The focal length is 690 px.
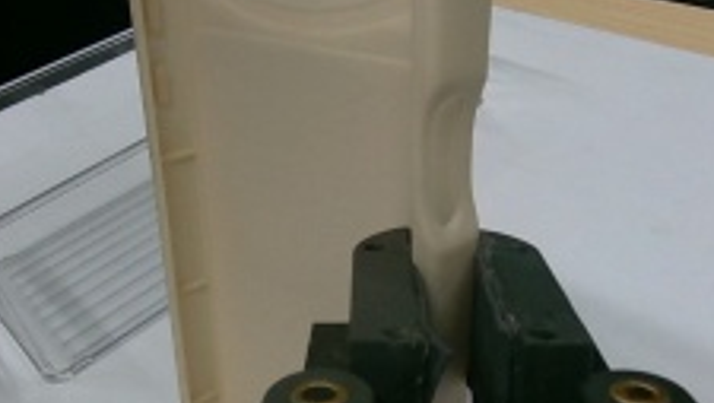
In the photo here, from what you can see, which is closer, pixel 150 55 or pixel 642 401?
pixel 642 401

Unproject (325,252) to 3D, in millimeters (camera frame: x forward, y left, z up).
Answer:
(110, 5, -8)

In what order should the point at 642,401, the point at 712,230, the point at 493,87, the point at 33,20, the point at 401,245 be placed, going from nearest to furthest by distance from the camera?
the point at 642,401, the point at 401,245, the point at 712,230, the point at 493,87, the point at 33,20

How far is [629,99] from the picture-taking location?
1.147 feet

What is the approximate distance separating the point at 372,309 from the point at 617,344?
0.592 ft

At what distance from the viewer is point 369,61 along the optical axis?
9.0 cm

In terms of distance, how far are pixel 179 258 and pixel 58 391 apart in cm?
14.3

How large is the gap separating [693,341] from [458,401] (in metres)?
0.168

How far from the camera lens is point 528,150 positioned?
12.96 inches

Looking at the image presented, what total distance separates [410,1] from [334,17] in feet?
0.042

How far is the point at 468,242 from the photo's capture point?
3.43 inches

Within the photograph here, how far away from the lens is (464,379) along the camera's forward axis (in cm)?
9.2

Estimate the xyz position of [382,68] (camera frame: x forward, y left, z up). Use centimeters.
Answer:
(8.9, -0.3, 1.7)

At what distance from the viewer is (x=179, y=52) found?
12.2cm

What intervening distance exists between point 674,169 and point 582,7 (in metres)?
0.224

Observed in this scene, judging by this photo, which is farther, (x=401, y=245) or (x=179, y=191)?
(x=179, y=191)

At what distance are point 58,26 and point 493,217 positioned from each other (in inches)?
21.42

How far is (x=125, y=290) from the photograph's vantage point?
294 mm

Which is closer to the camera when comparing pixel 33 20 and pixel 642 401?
pixel 642 401

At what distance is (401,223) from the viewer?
0.095 metres

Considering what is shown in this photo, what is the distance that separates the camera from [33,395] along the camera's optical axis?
0.258 metres

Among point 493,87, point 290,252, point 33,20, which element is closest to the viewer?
point 290,252

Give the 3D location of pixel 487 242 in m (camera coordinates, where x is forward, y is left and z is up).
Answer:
(0.093, -0.018, -0.006)
